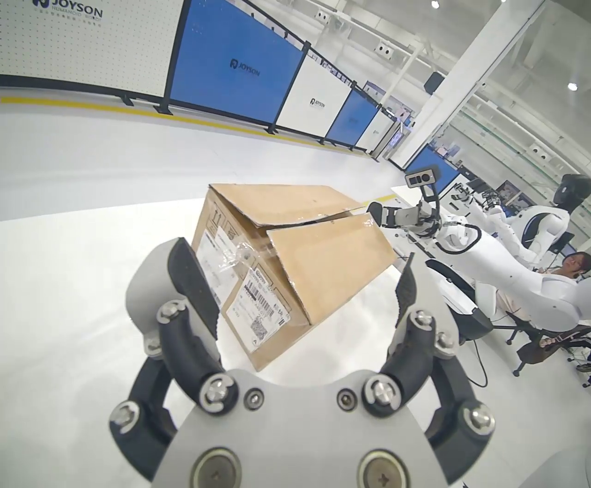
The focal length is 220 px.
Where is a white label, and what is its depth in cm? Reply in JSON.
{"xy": [257, 314], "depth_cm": 29.3}
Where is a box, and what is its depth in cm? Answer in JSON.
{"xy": [282, 254], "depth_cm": 25.1}
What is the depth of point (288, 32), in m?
2.342
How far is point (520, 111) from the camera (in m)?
4.941
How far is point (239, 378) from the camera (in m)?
0.064
